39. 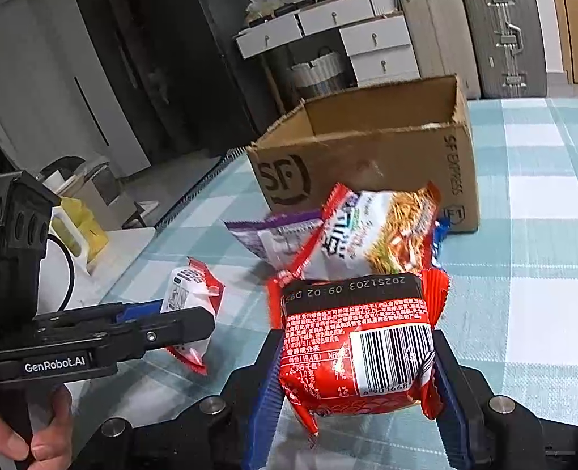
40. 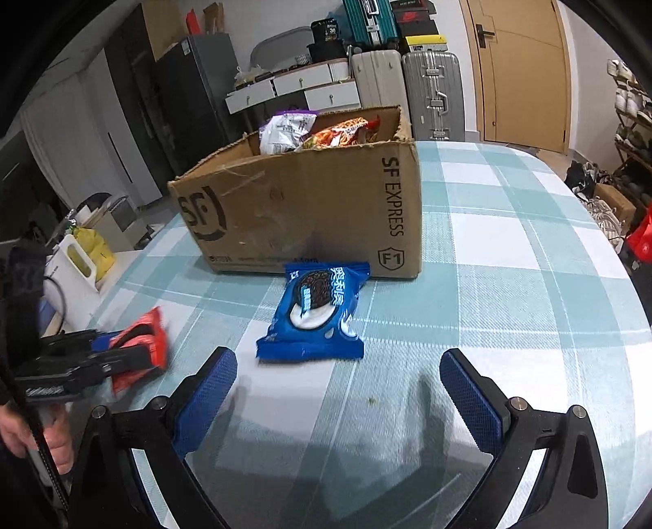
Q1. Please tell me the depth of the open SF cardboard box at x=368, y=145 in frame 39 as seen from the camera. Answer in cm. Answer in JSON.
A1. {"estimate_cm": 28.8}

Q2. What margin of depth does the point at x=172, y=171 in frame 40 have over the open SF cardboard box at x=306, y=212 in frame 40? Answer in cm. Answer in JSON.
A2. {"estimate_cm": 213.1}

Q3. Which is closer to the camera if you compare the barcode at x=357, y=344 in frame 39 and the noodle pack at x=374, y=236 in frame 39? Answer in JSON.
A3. {"estimate": "barcode"}

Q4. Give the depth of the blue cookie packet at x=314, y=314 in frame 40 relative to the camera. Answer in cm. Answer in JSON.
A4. {"estimate_cm": 16.0}

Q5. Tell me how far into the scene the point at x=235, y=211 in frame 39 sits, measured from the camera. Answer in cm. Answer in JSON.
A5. {"estimate_cm": 53.9}

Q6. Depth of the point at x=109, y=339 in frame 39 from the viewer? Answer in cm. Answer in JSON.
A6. {"estimate_cm": 18.0}

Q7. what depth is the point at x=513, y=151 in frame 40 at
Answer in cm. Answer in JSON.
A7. {"estimate_cm": 35.8}

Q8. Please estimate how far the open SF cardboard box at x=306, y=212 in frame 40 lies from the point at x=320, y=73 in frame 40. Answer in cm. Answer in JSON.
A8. {"estimate_cm": 183.9}

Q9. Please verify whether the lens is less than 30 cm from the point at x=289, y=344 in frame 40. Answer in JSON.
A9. {"estimate": true}

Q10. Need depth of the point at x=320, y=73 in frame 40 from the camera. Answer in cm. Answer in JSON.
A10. {"estimate_cm": 132.2}

